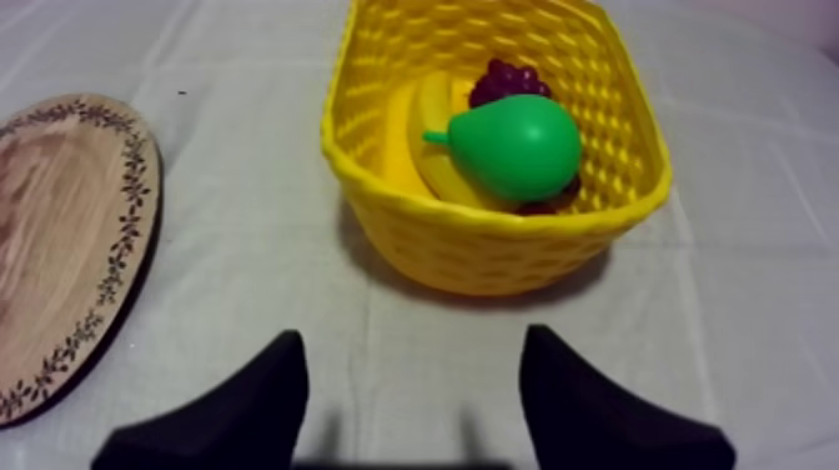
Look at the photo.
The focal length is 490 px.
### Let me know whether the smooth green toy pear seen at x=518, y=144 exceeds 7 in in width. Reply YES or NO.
NO.

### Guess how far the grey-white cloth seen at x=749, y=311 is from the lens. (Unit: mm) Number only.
305

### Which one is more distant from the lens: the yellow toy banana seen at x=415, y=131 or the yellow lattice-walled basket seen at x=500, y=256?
yellow toy banana

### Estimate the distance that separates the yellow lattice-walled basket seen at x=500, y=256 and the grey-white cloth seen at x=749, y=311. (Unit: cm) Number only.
22.3

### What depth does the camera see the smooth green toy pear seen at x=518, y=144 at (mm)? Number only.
265

